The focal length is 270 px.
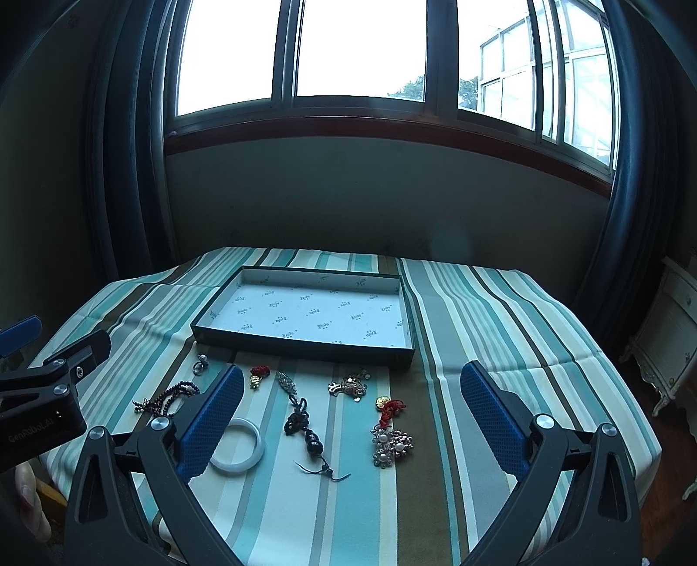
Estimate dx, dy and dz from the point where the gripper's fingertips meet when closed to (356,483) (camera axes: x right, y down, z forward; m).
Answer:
(0.004, 0.153, 0.085)

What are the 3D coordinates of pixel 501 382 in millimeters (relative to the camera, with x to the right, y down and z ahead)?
(215, 129, 323)

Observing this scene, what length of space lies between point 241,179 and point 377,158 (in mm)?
485

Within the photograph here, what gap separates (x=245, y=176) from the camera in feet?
2.761

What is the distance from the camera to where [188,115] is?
0.776 meters

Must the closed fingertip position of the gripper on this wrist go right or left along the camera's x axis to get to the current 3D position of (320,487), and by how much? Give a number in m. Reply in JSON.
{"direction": "left", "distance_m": 0.031}

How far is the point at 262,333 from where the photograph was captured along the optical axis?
40.3 cm

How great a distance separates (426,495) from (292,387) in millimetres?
203

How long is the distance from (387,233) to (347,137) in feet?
1.205

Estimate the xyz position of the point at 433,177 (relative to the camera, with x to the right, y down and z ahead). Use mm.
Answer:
(281, -391, 824)

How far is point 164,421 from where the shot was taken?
0.063 meters

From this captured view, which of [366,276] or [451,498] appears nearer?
[451,498]

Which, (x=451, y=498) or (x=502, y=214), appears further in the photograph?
(x=502, y=214)

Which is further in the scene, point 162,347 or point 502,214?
point 502,214

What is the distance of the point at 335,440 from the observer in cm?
25.9

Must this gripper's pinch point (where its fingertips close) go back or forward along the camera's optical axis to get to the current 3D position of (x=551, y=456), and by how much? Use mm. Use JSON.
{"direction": "back", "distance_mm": 82}

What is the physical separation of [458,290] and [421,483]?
18.01 inches

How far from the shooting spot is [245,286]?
0.526 metres

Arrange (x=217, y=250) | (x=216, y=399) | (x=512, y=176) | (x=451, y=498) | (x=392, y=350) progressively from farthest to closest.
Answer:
(x=512, y=176)
(x=217, y=250)
(x=392, y=350)
(x=451, y=498)
(x=216, y=399)

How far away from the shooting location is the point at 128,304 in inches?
17.14

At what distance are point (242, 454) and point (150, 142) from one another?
3.448ft

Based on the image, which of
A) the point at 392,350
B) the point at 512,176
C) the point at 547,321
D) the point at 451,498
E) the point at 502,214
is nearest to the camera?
the point at 451,498

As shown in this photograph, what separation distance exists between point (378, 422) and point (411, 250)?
0.775 metres

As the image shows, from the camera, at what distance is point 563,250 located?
912 mm

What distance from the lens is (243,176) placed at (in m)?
0.842

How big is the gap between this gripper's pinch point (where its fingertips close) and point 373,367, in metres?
0.238

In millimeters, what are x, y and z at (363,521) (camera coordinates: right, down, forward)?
(11, 211, 178)
